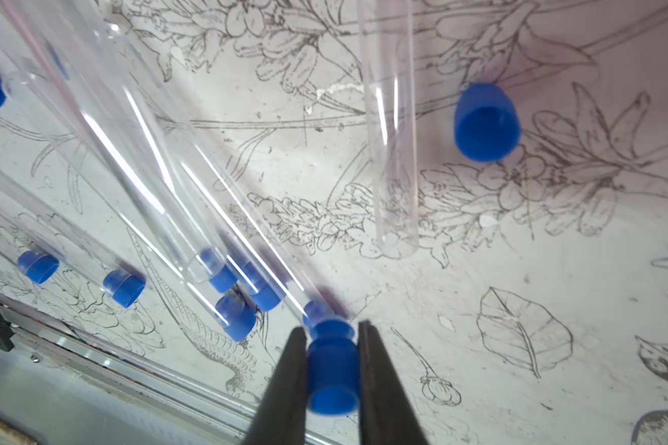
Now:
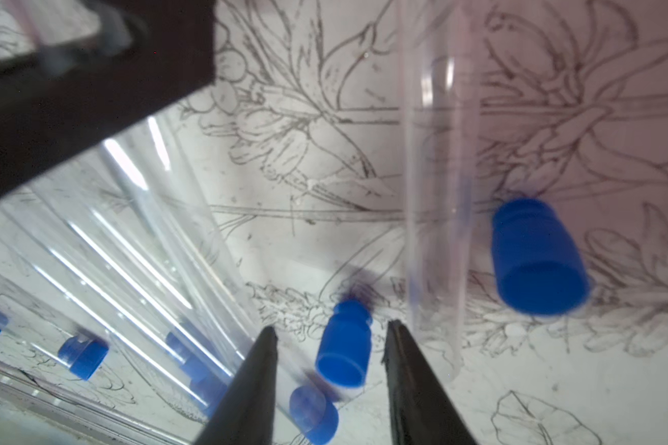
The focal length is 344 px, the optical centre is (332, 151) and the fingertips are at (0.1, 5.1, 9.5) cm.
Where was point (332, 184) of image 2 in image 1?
[336, 92]
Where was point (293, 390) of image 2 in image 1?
[305, 305]
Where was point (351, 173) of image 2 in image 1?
[350, 80]
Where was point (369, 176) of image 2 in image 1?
[364, 81]
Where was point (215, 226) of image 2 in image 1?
[242, 142]
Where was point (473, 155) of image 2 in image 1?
[442, 53]
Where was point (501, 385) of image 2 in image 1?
[481, 282]
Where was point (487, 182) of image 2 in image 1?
[454, 77]
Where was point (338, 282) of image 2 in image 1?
[342, 187]
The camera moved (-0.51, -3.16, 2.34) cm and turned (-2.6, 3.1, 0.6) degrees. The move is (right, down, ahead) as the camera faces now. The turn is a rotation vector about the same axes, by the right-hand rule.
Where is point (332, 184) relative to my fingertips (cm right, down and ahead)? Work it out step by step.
Same point in image 1: (336, 92)
Lens distortion: small
Without the rotation = (336, 92) rotated by (2.6, -3.1, -0.6) degrees = (317, 76)
Disparity in y = 76 − 184 = -108 px
Pixels from centre = 76 − 151 = -75 px
Depth = (focal length × move down − pixels from centre × move ahead) ÷ disparity = (344 × (-3.16) − (-75) × 2.34) ÷ (-108) = (-1087.04 − (-175.5)) ÷ (-108) = -911.54 ÷ (-108) = 8.4 cm
Right of the camera = (x − centre x) × depth ÷ focal length = (332 − 332) × 8.4 ÷ 344 = 0.0 cm
Down from the camera = (y − centre y) × depth ÷ focal length = (184 − 151) × 8.4 ÷ 344 = 0.8 cm
From the fingertips = (right, down, depth) − fingertips = (0.0, 0.8, 8.4) − (0.1, 5.1, 9.5) = (-0.1, -4.3, -1.1) cm
If I closed now, would that point be between the fingertips? no
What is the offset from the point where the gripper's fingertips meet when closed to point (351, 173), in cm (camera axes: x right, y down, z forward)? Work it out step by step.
Same point in image 1: (350, 80)
Lens distortion: small
Without the rotation = (350, 80) rotated by (2.6, -3.1, -0.6) degrees = (331, 64)
Disparity in y = 64 − 173 = -109 px
Pixels from centre = 64 − 151 = -87 px
Depth = (focal length × move down − pixels from centre × move ahead) ÷ disparity = (344 × (-3.16) − (-87) × 2.34) ÷ (-109) = (-1087.04 − (-203.58)) ÷ (-109) = -883.46 ÷ (-109) = 8.1 cm
Right of the camera = (x − centre x) × depth ÷ focal length = (351 − 332) × 8.1 ÷ 344 = 0.4 cm
Down from the camera = (y − centre y) × depth ÷ focal length = (173 − 151) × 8.1 ÷ 344 = 0.5 cm
From the fingertips = (right, down, depth) − fingertips = (0.4, 0.5, 8.1) − (0.1, 5.1, 9.5) = (0.3, -4.6, -1.4) cm
If I closed now, would that point be between the fingertips? no
